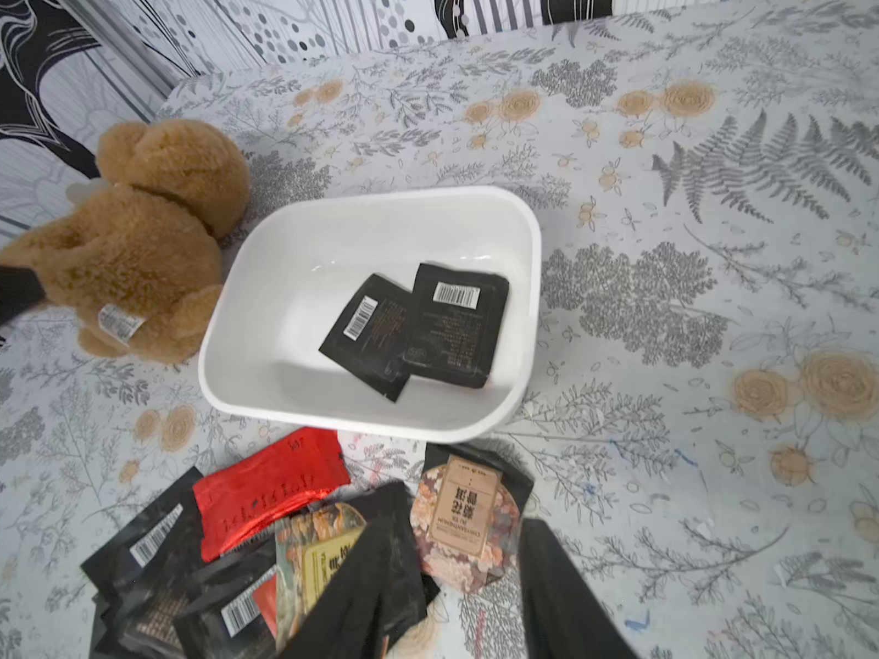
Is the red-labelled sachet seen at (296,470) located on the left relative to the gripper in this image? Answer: yes
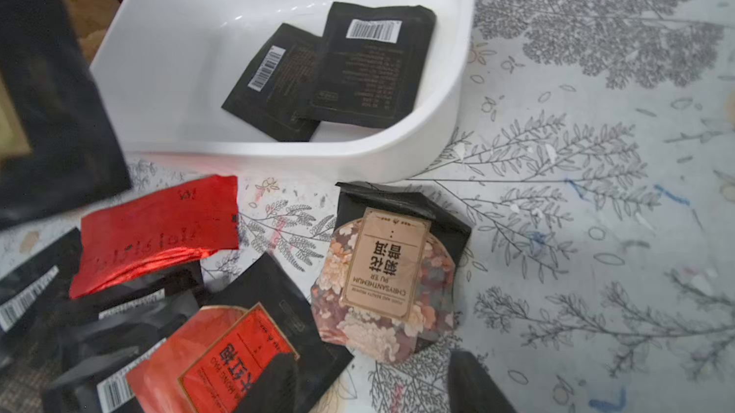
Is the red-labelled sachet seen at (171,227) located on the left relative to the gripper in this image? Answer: yes
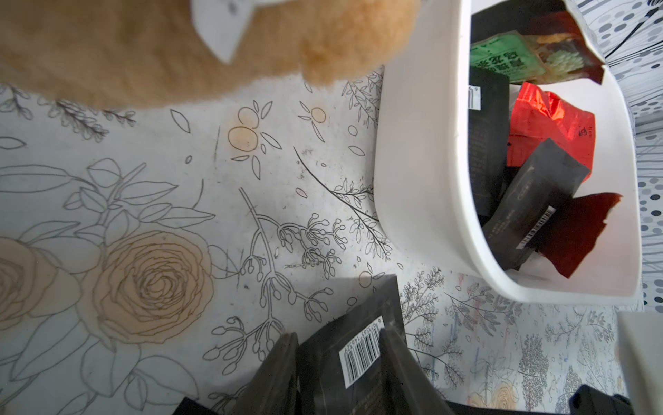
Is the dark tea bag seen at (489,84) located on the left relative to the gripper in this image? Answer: no
